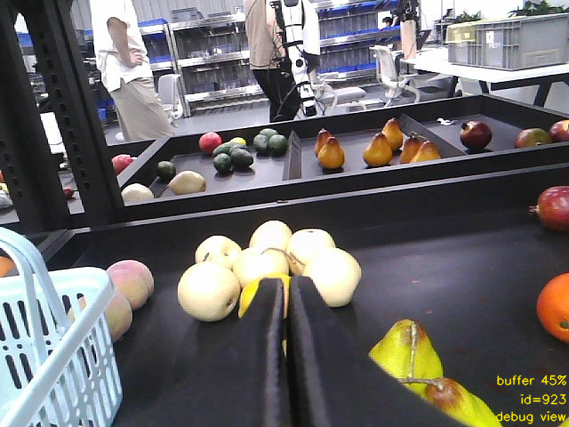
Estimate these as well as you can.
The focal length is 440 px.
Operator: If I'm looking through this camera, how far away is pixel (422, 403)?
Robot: approximately 64 millimeters
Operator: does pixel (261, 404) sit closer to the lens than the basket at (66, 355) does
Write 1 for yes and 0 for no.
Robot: 1
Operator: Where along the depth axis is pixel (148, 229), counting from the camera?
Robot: approximately 844 millimeters
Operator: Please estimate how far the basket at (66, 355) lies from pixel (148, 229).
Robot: approximately 493 millimeters
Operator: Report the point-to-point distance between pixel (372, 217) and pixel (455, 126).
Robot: approximately 821 millimeters
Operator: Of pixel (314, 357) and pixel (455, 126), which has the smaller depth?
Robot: pixel (314, 357)
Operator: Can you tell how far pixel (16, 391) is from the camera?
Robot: approximately 522 millimeters
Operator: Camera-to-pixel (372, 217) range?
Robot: approximately 851 millimeters
